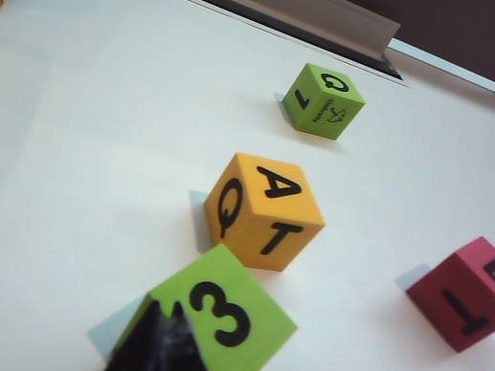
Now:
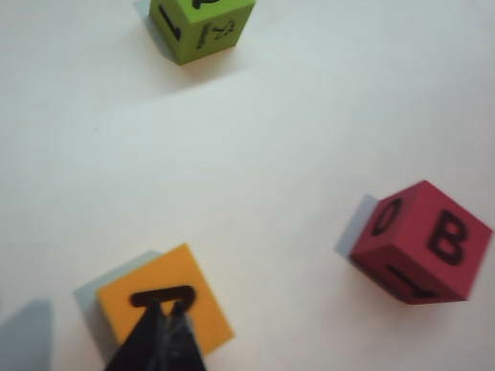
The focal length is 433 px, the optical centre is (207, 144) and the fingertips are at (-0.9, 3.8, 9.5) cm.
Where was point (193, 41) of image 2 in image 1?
[314, 112]
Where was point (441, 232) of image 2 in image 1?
out of view
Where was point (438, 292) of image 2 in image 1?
[491, 315]
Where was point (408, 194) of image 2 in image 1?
[466, 247]
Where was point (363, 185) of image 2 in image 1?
[422, 255]
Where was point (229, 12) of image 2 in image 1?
[347, 100]
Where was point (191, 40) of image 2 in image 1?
[314, 110]
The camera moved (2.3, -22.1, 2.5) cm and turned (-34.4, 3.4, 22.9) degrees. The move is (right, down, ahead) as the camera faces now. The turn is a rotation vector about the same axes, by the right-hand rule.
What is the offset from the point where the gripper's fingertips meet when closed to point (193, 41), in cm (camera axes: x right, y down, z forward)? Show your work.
Same point in image 1: (314, 112)
Lens distortion: small
Corrected for the turn = (314, 112) rotated by (34.4, -3.4, -22.9) degrees = (226, -243)
Disparity in y = -243 - 41 = -284 px
Pixels from centre = -243 - 144 = -387 px
Depth = (focal length * move down - pixels from centre * move ahead) / disparity = (433 * (-22.1) - (-387) * 2.5) / (-284) = (-9569.3 - (-967.5)) / (-284) = -8601.8 / (-284) = 30.3 cm
Right of the camera = (x - centre x) * depth / focal length = (193 - 207) * 30.3 / 433 = -1.0 cm
Down from the camera = (y - centre y) * depth / focal length = (41 - 144) * 30.3 / 433 = -7.2 cm
Offset = (right, down, depth) - fingertips = (-1.0, -7.2, 30.3) - (-0.9, 3.8, 9.5) = (-0.1, -11.0, 20.8) cm
Would the fingertips close on that exact spot? no
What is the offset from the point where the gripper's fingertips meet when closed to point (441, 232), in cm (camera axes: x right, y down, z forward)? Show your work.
Same point in image 1: out of view, so can't triangulate
Depth ≈ 25.3 cm
Right of the camera = (x - centre x) * depth / focal length = (441 - 207) * 25.3 / 433 = 13.7 cm
Down from the camera = (y - centre y) * depth / focal length = (232 - 144) * 25.3 / 433 = 5.1 cm
Offset = (right, down, depth) - fingertips = (13.7, 5.1, 25.3) - (-0.9, 3.8, 9.5) = (14.6, 1.3, 15.8) cm
Would the fingertips close on that exact spot? no
